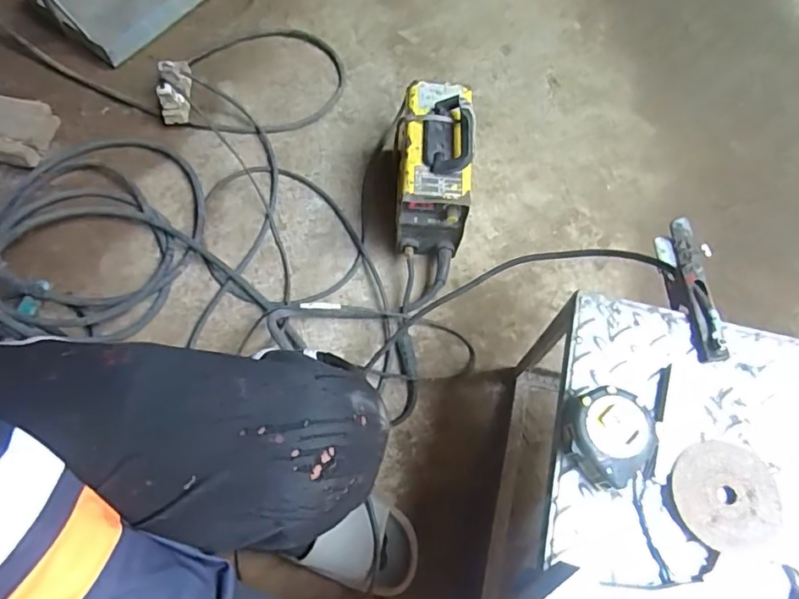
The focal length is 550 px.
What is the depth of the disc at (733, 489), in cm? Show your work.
Edge pixels: (722, 441), (722, 552)
True span ≈ 10.1 cm
Apparent span = 552 - 441 = 111 px
Distance from the camera = focal length · true span / apparent span = 550 · 10.1 / 111 = 50.0 cm
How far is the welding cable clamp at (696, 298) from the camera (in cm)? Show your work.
Edge pixels: (672, 220), (711, 362)
True span ≈ 16.2 cm
Apparent span = √((711 - 672)² + (362 - 220)²) = 147 px
Distance from the camera = focal length · true span / apparent span = 550 · 16.2 / 147 = 60.6 cm
